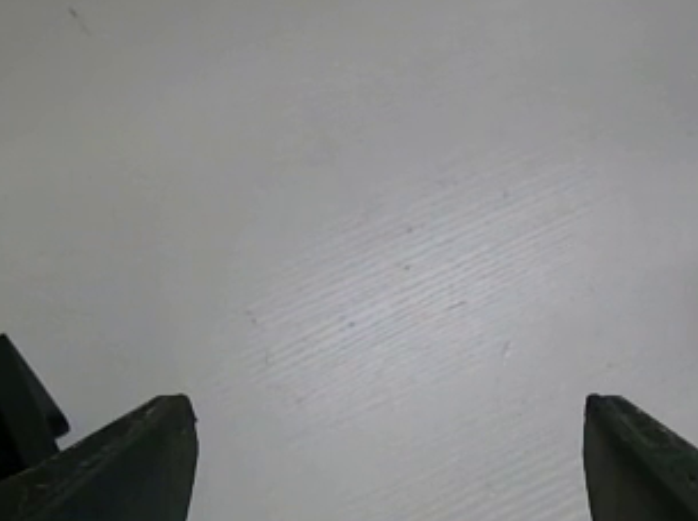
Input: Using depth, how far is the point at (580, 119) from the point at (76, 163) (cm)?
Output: I'd say 25.7 centimeters.
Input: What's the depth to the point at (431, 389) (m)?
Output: Somewhere near 0.412 meters.
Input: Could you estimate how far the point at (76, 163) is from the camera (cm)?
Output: I'd say 42.5 centimeters.
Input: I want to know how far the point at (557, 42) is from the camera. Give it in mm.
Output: Close to 496 millimeters.
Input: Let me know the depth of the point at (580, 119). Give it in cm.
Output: The depth is 48.0 centimeters.
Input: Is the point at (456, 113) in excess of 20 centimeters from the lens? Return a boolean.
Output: True
